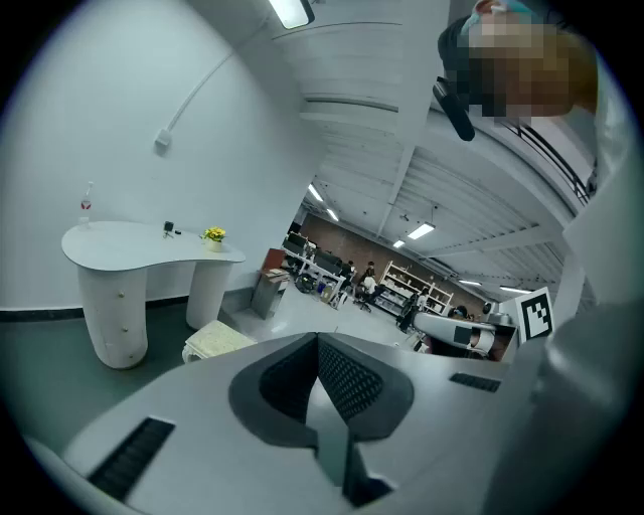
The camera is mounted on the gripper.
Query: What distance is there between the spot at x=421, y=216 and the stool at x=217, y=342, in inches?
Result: They're about 153.1 in apart.
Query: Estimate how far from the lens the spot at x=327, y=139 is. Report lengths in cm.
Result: The depth is 201.8 cm.
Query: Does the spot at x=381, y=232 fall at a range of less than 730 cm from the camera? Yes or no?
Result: yes
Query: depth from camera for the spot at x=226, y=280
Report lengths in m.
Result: Maybe 1.131 m.
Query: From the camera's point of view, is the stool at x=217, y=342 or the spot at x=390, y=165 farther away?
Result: The farther one is the spot at x=390, y=165.
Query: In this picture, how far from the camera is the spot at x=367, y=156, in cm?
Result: 200.4 cm from the camera.
